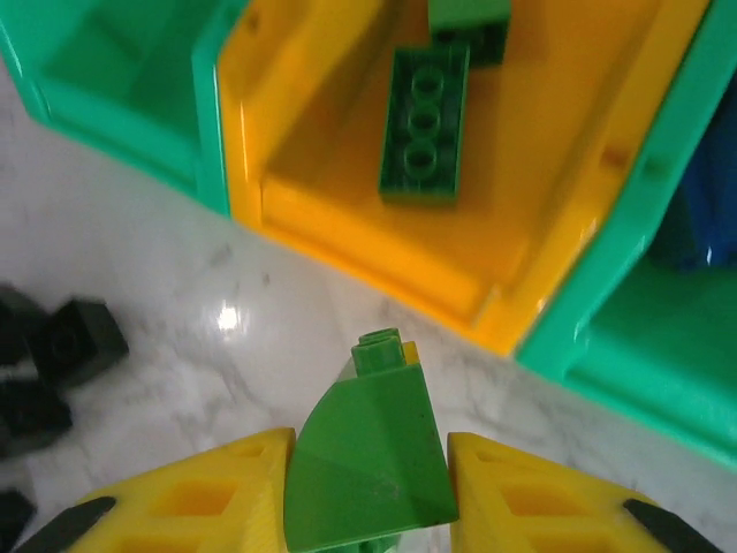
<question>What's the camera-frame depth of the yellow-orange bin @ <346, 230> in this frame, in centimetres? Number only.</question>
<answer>16.0</answer>
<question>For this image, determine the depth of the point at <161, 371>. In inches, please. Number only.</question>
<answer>8.5</answer>
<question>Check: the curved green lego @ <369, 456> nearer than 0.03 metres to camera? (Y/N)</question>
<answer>N.</answer>
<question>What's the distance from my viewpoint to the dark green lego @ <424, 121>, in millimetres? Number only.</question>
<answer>183</answer>
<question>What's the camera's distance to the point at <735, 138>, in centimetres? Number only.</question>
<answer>14.2</answer>
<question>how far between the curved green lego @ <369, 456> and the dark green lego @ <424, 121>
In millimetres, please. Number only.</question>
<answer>143</answer>
